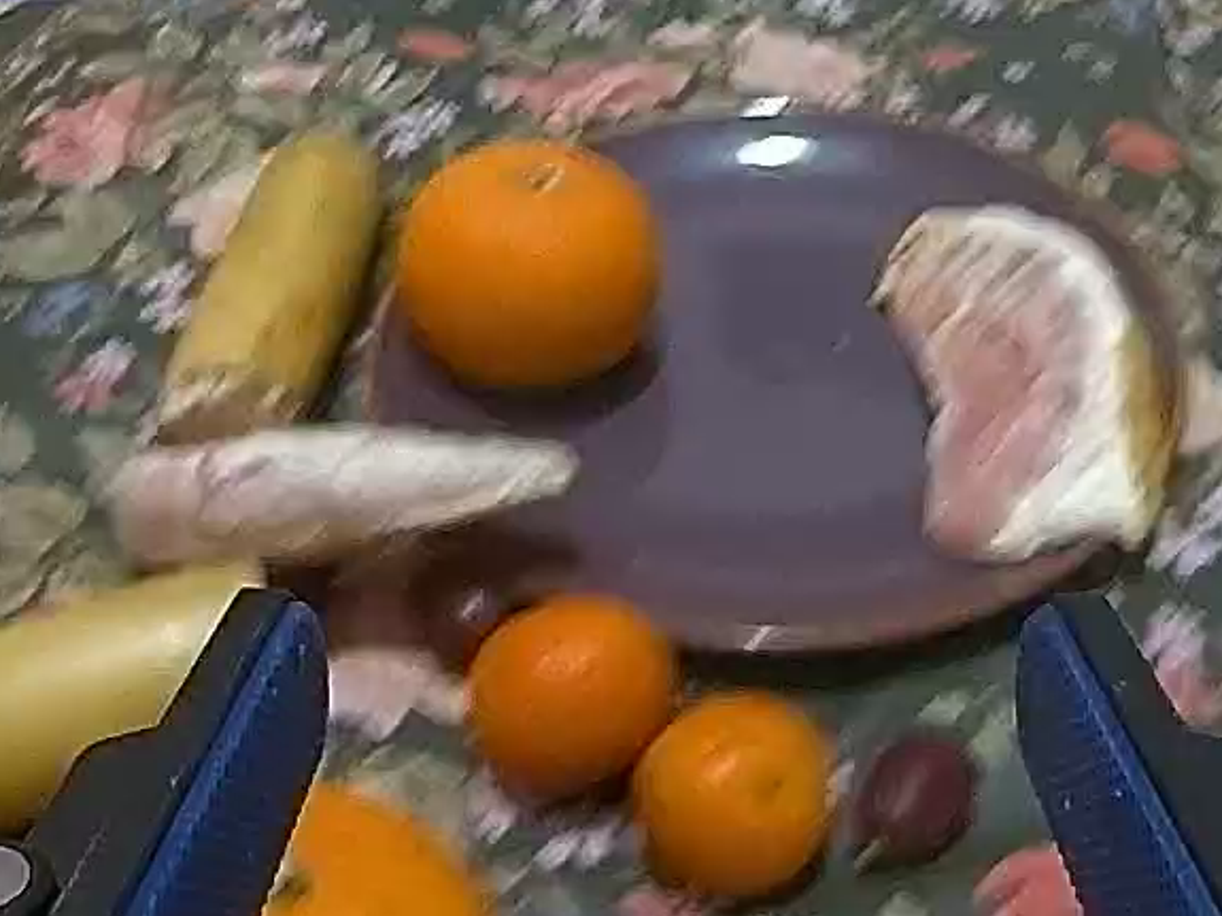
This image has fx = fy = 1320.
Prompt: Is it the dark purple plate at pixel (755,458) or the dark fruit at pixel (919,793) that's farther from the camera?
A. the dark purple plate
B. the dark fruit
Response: A

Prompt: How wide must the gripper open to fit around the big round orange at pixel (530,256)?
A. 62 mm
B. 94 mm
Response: A

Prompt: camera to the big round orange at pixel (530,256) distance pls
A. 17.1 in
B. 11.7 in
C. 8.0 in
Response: B

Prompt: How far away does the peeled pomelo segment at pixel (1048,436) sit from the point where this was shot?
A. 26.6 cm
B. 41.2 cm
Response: A

